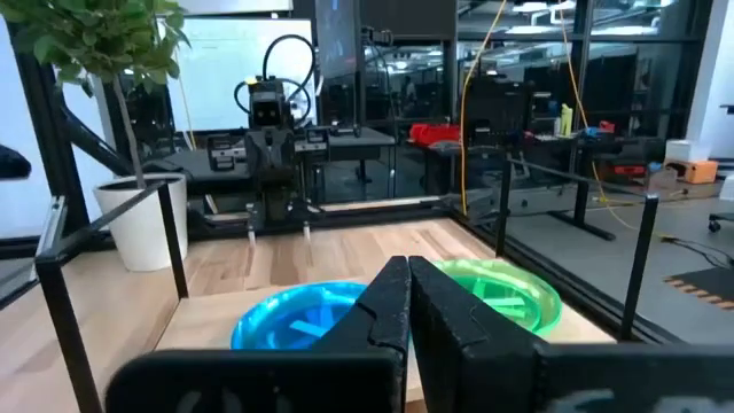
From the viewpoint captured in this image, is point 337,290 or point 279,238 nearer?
point 337,290

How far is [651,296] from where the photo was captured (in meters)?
2.10

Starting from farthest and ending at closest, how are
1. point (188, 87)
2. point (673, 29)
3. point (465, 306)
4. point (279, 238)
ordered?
point (673, 29), point (188, 87), point (279, 238), point (465, 306)

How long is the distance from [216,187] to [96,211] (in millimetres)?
350

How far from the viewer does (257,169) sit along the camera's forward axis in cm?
55.8

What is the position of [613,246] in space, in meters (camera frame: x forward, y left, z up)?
(2.792, -1.794, -0.295)

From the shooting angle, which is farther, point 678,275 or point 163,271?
point 678,275

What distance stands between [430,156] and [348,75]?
145.6cm

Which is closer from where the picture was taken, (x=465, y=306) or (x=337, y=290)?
(x=465, y=306)

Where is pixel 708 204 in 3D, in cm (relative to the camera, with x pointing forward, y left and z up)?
(366.4, -330.3, 2.1)

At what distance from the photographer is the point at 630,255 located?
2.63 metres

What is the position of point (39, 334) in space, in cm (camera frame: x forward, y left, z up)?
(43.6, 39.6, -15.0)

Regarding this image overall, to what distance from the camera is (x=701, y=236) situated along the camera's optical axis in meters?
2.90

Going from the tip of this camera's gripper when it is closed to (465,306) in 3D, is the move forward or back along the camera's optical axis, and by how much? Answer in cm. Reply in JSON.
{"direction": "back", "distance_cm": 3.7}

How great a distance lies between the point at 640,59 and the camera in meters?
4.18

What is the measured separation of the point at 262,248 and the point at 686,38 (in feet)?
17.87

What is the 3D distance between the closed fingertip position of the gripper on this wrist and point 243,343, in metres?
0.26

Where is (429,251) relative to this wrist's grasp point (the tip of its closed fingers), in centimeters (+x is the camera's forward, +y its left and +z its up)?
(53.9, -8.4, -5.9)

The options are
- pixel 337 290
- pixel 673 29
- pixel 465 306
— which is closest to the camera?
pixel 465 306

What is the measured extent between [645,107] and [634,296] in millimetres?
5169

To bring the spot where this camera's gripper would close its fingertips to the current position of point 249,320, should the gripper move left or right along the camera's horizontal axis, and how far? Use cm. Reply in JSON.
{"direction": "left", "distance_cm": 12.5}

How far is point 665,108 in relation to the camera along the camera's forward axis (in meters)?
4.39

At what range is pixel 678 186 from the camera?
4236 millimetres

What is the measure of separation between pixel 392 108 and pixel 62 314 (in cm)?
355.4

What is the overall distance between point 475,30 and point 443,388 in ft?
13.98

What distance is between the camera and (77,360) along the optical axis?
0.22 metres

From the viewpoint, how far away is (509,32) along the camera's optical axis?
3796 mm
